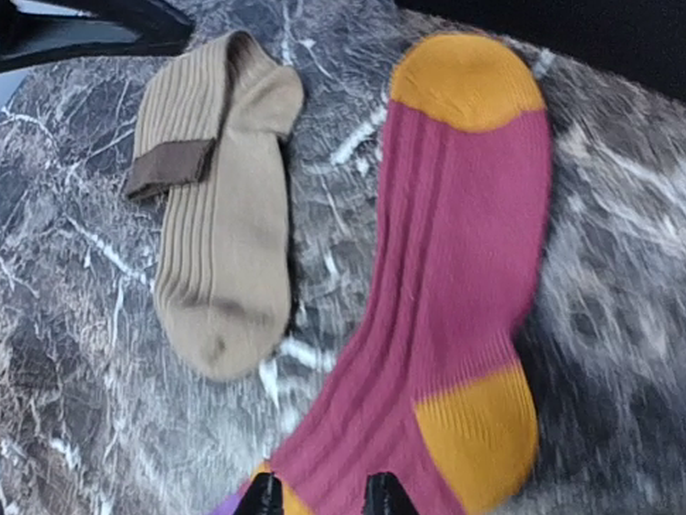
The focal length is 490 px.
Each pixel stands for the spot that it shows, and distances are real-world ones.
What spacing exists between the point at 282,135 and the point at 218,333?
10.6 centimetres

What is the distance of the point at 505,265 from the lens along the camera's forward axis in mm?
175

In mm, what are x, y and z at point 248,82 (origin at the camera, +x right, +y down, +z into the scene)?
(-53, -99, 260)

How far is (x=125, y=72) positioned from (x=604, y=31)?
329 mm

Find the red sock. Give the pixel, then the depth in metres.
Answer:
(451, 275), 0.181 metres

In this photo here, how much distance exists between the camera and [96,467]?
21.8 cm

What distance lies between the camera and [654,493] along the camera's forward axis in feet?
0.435

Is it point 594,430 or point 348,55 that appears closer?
point 594,430

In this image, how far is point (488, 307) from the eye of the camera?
0.556 feet

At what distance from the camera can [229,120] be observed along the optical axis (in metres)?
0.255

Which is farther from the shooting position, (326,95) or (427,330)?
(326,95)

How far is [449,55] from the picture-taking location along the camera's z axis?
0.617 ft

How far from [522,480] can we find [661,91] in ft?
0.565

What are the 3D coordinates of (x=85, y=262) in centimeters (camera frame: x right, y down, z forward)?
(-16.0, 0.4, 27.3)

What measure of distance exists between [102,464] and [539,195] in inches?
9.60

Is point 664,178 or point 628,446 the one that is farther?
point 664,178

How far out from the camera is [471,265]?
0.180 m

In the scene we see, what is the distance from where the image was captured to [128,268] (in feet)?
0.839
